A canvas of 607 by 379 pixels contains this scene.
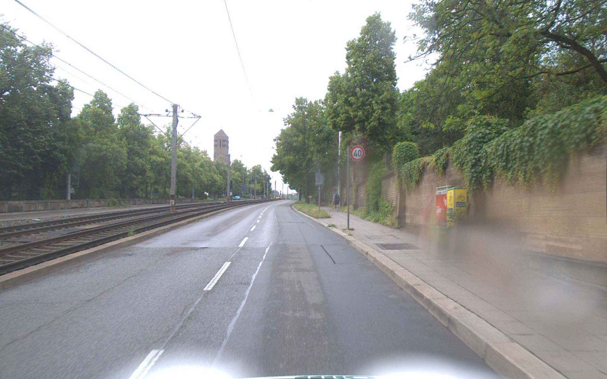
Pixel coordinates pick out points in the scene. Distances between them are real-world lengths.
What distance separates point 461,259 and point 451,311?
14.0 feet

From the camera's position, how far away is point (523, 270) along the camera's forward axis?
869cm

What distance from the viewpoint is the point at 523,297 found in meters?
6.55

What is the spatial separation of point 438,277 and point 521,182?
2.81m

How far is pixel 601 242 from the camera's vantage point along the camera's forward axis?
7.10 metres

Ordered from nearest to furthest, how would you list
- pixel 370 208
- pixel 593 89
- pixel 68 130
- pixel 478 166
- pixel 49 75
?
1. pixel 593 89
2. pixel 478 166
3. pixel 370 208
4. pixel 49 75
5. pixel 68 130

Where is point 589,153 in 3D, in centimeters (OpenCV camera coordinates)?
(407, -46, 739)

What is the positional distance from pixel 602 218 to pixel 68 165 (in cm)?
4829

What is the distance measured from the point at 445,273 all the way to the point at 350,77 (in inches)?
1479

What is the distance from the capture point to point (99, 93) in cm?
5910

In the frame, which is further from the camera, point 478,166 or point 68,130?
point 68,130

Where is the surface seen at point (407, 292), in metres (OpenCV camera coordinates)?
(1.47, 1.51, 7.59)

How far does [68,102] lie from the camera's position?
150ft

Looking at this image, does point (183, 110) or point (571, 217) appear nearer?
point (571, 217)

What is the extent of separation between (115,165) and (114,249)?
5013 cm

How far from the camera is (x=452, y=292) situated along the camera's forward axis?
6968 millimetres

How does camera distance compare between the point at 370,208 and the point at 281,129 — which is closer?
the point at 370,208

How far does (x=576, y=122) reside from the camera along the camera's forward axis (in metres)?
7.40

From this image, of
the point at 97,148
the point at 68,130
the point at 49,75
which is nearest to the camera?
the point at 49,75

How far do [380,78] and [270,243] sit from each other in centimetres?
3082

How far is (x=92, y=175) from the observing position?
210ft

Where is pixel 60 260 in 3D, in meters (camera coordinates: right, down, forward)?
(-4.89, 1.39, 10.06)

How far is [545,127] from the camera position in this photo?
8441 millimetres
